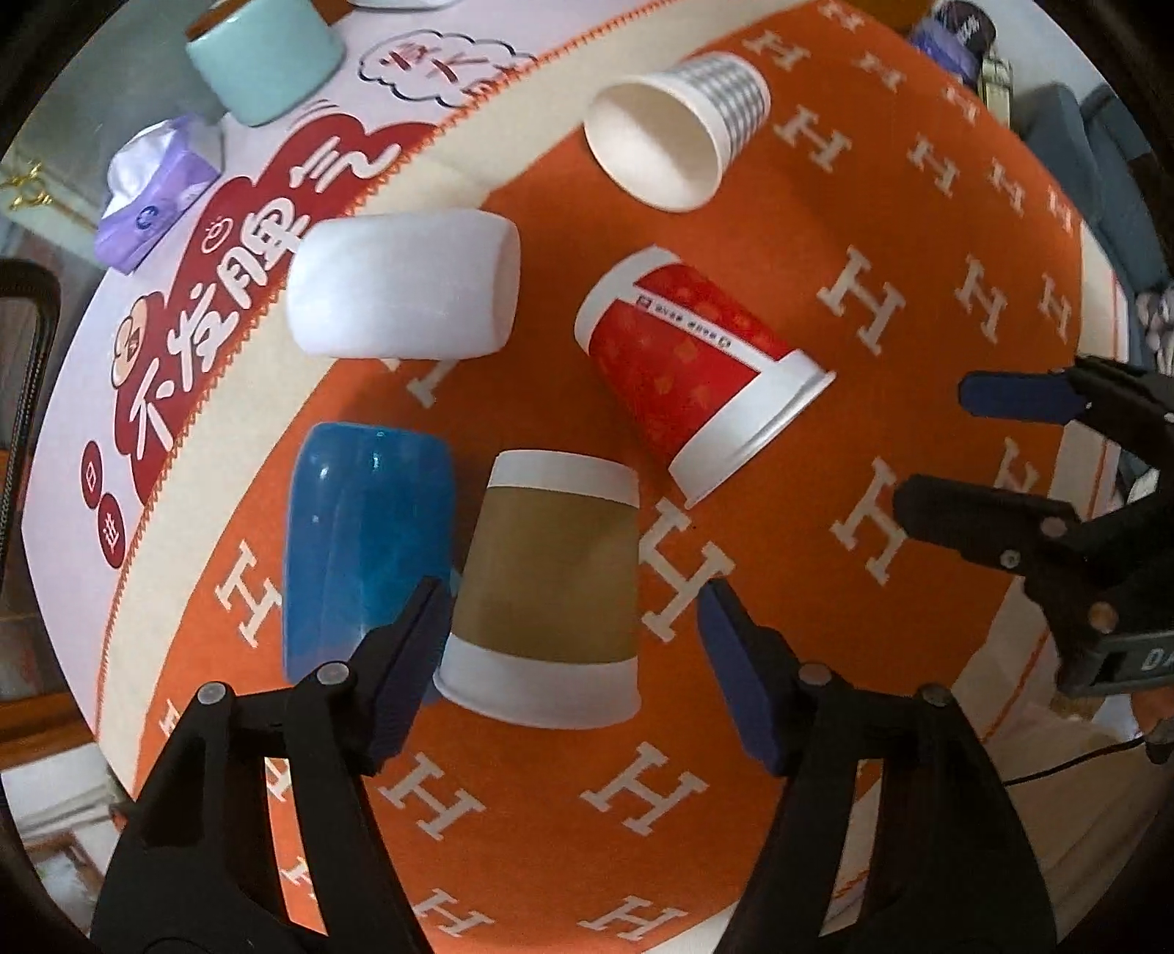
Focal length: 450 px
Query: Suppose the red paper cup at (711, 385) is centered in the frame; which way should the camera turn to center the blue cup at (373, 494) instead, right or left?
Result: Left
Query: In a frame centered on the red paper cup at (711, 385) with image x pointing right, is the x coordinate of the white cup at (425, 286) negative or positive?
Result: Negative
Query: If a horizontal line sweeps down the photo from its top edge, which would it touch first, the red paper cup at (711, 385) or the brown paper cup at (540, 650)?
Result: The red paper cup
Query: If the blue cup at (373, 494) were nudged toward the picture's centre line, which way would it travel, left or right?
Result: Right
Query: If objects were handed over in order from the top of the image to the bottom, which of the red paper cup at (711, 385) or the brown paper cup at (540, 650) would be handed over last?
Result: The brown paper cup
